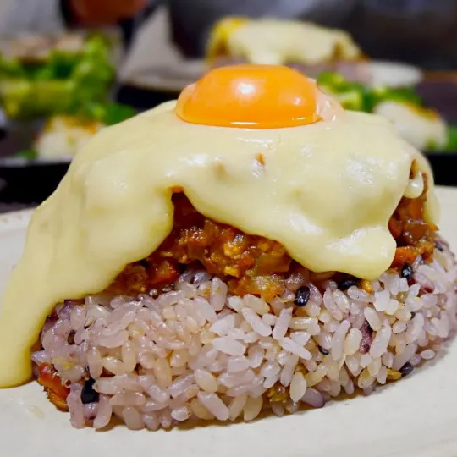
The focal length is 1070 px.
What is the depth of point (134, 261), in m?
0.343
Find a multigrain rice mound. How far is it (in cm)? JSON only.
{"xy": [249, 343], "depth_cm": 34.3}
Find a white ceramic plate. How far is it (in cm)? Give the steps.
Location: (199, 69)
Opposite edges: (123, 79), (422, 74)
Size in pixels = sqrt((422 - 123)**2 + (79 - 74)**2) = 299 px
True size ~ 22.0 cm
Distance = focal length * true size / size in pixels = 1070 * 22.0 / 299 = 78.7 cm
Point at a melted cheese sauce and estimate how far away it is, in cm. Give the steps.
Location: (227, 187)
Opposite edges: (17, 265), (413, 150)
Size in pixels = sqrt((413 - 17)**2 + (265 - 150)**2) = 412 px
True size ~ 13.3 cm
Distance = focal length * true size / size in pixels = 1070 * 13.3 / 412 = 34.5 cm
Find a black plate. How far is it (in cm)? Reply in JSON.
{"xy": [24, 176], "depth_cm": 55.1}
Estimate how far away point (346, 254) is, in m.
0.349
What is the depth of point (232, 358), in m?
0.342
